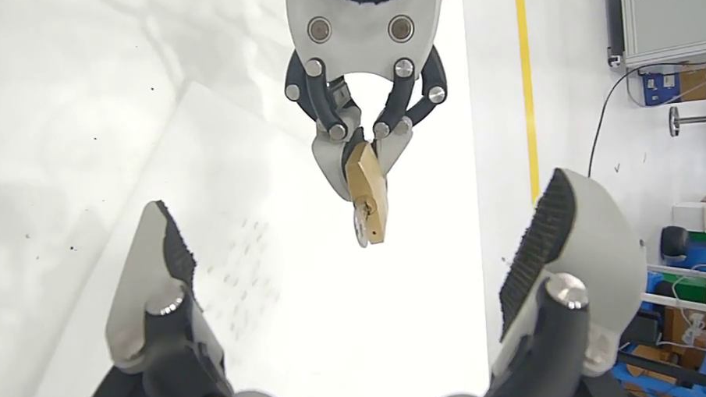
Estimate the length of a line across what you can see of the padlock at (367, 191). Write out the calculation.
True size ~ 5.2 cm
Edges: (358, 143), (378, 242)
Size in the image = sqrt((378 - 358)**2 + (242 - 143)**2) = 101 px
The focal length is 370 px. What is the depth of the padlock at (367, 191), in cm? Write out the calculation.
Depth = focal length * true size / size in the image = 370 * 5.2 / 101 = 19.0 cm
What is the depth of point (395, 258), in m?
0.452
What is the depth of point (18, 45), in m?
0.248
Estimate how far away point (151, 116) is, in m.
0.299
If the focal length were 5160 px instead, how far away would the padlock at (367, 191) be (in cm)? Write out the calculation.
Depth = focal length * true size / size in the image = 5160 * 5.2 / 101 = 265.7 cm
